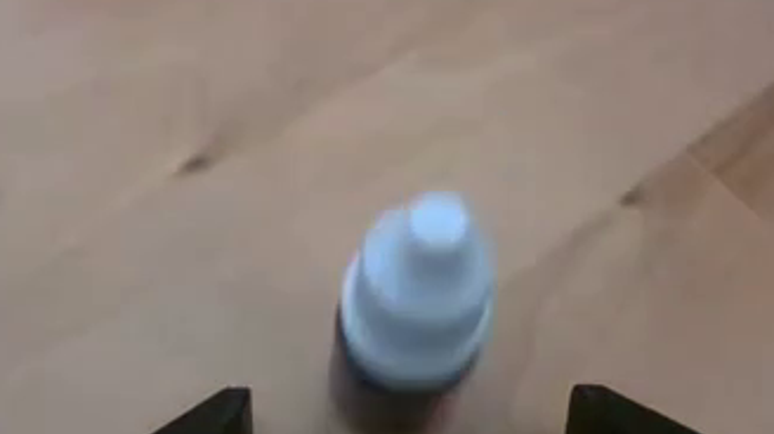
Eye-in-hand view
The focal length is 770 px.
Prompt: Move the jaws to point at the white ribbed cap at 416,288: how far each way (centimeters)?
Response: 0.2 cm right and 2.3 cm up

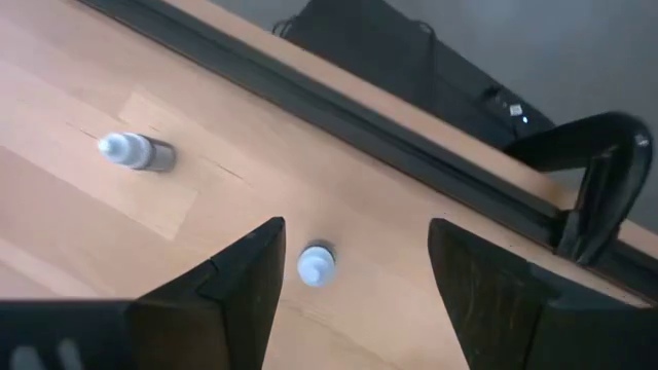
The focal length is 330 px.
Prompt: Move the jaws to point at the white-capped bottle at 138,152: how far each way (centimeters)?
Response: 10.3 cm left and 1.4 cm up

